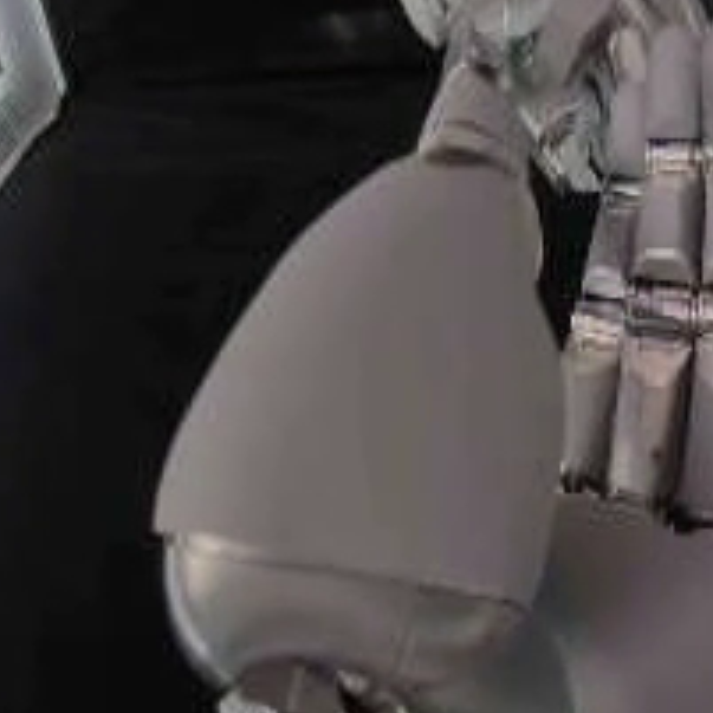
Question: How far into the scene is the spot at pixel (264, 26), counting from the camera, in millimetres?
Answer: 1319 mm

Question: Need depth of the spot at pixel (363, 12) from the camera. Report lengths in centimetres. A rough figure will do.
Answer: 128 cm

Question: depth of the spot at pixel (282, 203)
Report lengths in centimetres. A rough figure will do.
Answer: 123 cm

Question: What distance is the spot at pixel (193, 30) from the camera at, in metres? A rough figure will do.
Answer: 1.33 m

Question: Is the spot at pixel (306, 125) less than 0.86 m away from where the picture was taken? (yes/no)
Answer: no

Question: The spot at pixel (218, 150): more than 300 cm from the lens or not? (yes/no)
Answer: no

